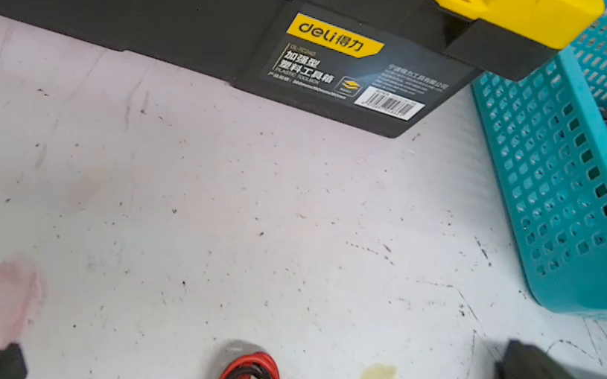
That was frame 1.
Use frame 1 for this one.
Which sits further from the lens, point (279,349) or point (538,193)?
point (538,193)
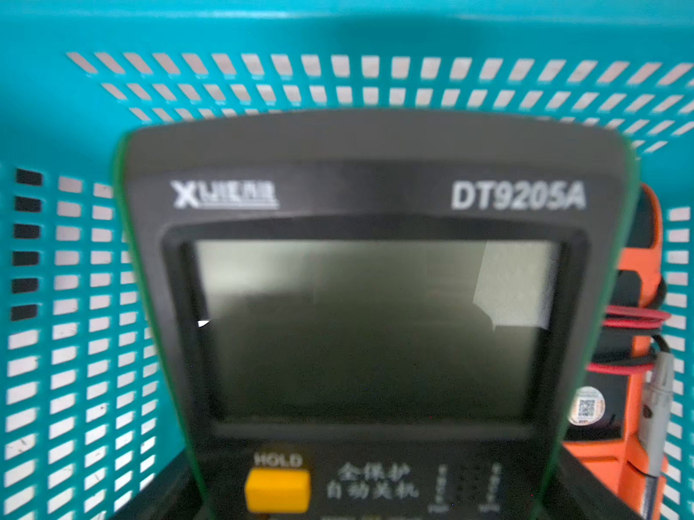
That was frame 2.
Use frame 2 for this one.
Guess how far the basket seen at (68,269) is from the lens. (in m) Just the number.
0.148
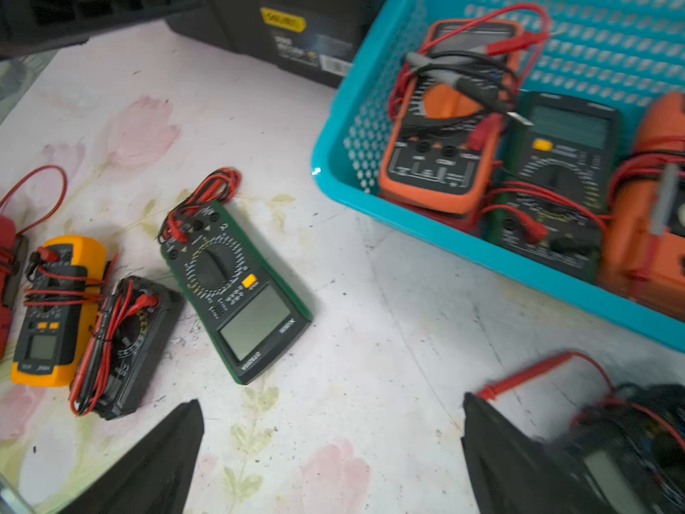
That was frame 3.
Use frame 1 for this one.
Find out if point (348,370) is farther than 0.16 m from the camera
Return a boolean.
true
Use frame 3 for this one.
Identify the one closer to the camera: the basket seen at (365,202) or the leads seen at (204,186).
basket
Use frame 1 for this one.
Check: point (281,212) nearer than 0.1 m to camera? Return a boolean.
false
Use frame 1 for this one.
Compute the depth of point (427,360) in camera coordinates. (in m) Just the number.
0.309
